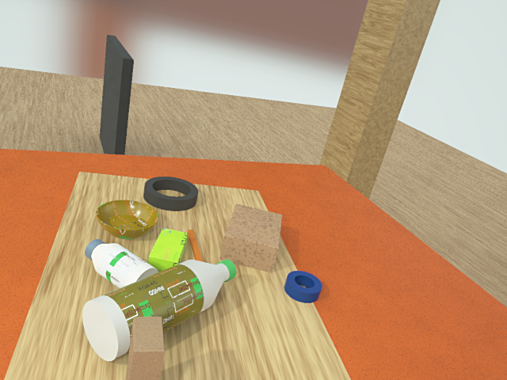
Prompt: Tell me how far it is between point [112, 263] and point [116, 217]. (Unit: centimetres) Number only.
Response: 18.2

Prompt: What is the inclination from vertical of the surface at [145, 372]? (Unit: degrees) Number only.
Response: 0

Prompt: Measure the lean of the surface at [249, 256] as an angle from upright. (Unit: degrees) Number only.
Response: 0

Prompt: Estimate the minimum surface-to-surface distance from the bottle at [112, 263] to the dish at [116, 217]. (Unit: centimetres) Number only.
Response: 4.4

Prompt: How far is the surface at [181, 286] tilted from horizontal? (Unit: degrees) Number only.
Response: 32

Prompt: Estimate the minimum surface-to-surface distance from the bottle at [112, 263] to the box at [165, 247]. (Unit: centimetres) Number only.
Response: 2.7

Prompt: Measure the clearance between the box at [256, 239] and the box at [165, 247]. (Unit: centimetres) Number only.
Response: 6.0

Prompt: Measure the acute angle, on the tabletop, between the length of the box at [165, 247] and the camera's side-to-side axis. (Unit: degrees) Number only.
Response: 87

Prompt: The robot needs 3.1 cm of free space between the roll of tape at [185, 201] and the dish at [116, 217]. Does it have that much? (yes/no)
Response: Yes

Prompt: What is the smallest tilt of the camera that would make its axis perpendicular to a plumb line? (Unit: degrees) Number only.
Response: 24

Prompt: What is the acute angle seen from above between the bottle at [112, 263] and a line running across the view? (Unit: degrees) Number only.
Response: 34

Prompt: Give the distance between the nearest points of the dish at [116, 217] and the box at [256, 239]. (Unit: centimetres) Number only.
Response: 11.6

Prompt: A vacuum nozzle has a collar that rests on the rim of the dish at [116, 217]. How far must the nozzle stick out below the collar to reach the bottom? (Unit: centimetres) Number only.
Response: 2.2

